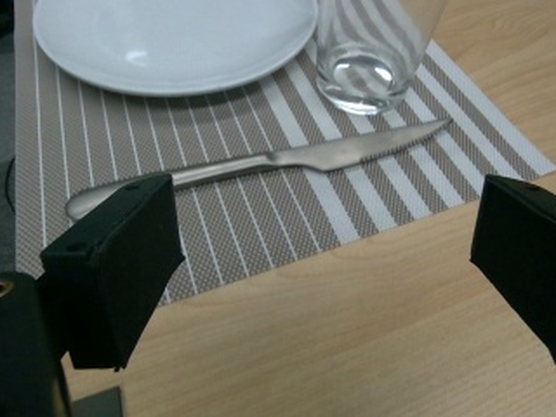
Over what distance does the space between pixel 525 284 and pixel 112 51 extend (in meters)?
0.291

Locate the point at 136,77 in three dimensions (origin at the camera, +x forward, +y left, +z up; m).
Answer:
(0.257, 0.093, 0.087)

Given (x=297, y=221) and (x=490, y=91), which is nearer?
(x=297, y=221)

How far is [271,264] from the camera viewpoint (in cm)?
19.0

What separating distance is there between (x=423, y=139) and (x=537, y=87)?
11.8 cm

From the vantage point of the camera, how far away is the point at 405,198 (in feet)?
0.694

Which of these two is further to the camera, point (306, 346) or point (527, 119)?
point (527, 119)

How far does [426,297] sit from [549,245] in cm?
11.5

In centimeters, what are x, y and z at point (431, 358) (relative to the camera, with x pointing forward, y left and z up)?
(16.5, -7.0, -6.8)

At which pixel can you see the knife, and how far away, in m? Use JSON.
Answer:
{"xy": [301, 160], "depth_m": 0.219}

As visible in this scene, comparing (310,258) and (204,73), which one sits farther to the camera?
(204,73)

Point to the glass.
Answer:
(365, 52)

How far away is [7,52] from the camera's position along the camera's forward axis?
143.7cm

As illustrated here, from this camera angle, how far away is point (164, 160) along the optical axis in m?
0.226

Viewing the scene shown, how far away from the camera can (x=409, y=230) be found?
0.658 feet

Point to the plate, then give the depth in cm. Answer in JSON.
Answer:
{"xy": [171, 40], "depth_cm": 28.5}

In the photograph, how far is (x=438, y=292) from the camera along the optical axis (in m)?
0.182

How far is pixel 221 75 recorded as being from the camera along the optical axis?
25.8 centimetres

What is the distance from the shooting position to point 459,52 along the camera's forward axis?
28.9cm

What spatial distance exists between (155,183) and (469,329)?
157mm
